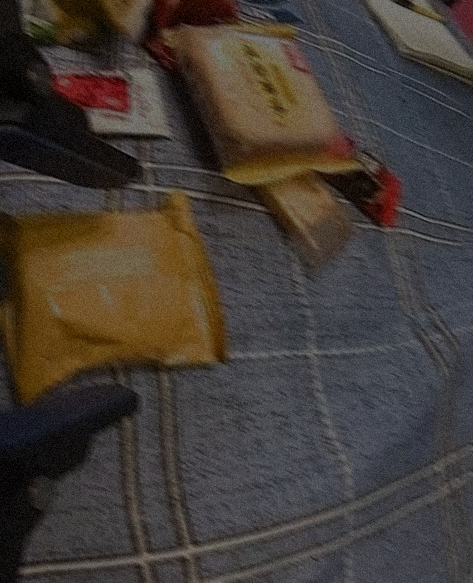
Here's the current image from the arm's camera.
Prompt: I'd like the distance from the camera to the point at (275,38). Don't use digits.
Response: Eight inches

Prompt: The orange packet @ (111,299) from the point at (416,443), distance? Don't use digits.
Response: Six inches

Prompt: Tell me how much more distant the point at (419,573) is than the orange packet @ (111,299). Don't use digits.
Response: Two inches

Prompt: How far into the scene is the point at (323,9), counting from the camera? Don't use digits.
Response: Thirteen inches

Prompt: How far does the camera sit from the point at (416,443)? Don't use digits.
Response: Eight inches

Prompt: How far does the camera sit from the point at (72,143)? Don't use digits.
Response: Three inches

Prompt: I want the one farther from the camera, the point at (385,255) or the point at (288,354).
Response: The point at (385,255)

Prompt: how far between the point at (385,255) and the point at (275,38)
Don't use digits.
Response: Five inches

